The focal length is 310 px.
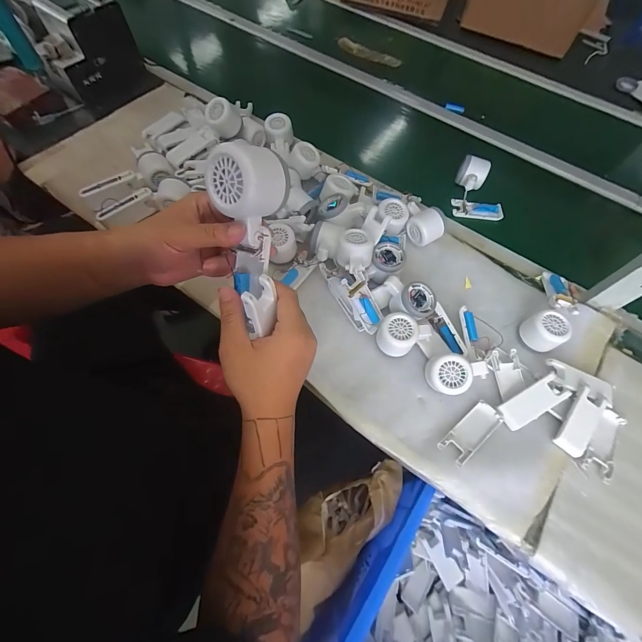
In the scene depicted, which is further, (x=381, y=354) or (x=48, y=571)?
(x=381, y=354)

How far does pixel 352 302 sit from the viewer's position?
0.472 m

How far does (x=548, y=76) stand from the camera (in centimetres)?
92.2

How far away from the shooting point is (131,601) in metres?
0.271

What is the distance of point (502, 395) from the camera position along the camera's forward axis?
1.534ft

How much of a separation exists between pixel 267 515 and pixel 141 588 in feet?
0.413

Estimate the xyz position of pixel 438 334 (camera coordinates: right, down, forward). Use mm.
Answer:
(188, 22, 496)

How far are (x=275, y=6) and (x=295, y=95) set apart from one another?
43.5cm

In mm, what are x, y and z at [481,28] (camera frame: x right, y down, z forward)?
(516, -942, 990)

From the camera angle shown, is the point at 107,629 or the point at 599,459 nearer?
the point at 107,629

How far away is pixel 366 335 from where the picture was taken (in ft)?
1.661

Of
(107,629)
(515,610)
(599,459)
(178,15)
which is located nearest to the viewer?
(107,629)

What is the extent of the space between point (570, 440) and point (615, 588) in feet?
0.544

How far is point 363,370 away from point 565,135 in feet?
3.318

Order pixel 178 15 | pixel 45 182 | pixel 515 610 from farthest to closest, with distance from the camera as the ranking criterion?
pixel 178 15 → pixel 45 182 → pixel 515 610

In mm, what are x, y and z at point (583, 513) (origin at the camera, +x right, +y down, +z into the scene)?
(346, 254, 405)

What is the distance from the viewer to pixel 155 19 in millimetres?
1157

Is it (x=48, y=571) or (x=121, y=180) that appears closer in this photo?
(x=48, y=571)

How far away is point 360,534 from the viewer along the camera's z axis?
1.687ft

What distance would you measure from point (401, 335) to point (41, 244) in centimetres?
43.6

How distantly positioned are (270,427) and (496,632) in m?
0.568

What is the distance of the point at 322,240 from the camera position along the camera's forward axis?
0.537 meters

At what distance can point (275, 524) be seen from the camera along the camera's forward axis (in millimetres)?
286
